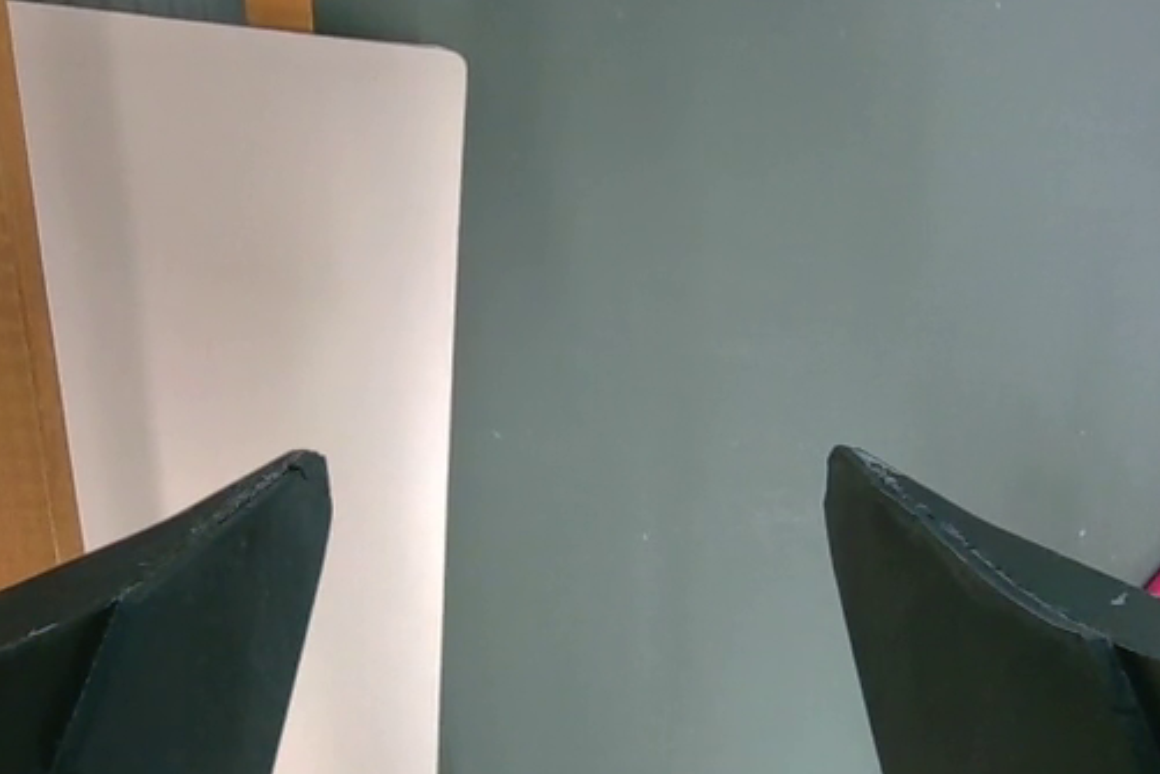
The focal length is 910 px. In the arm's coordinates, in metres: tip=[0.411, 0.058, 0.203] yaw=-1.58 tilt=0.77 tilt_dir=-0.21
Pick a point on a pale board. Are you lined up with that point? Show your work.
Pale board: pixel (209, 378)
Going straight down, the gripper lands at: (482, 352)
Offset right in the picture ≈ -0.086 m
Offset up in the picture ≈ -0.002 m
Picture right, in the arm's axes = (cos(yaw), sin(yaw)) = (cos(-1.58), sin(-1.58)) = (-0.009, -1.000)
Picture up, in the arm's axes = (-sin(yaw), cos(yaw)) = (1.000, -0.009)
Move = offset right · picture right + offset up · picture up = -0.086 · (-0.009, -1.000) + (-0.002) · (1.000, -0.009) = (-0.001, 0.086) m
Goal = tip + move = (0.411, 0.058) + (-0.001, 0.086) = (0.410, 0.144) m
Distance to move = √((-0.001)² + 0.086²) = 0.086 m
Lined up (within 0.02 m)? 0.086 ≥ 0.02, so no
